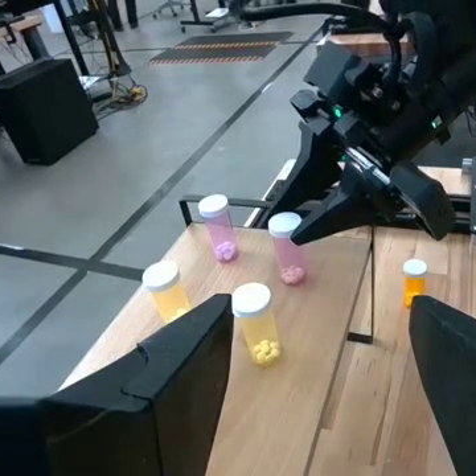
After applying np.flipud to the image, which would appear higher, the pink bottle at 213,206 or the yellow bottle at 251,295? Answer: the yellow bottle
If the gripper moved right, as seen from its wrist camera, would that carry it toward the pink bottle at 213,206? Answer: no
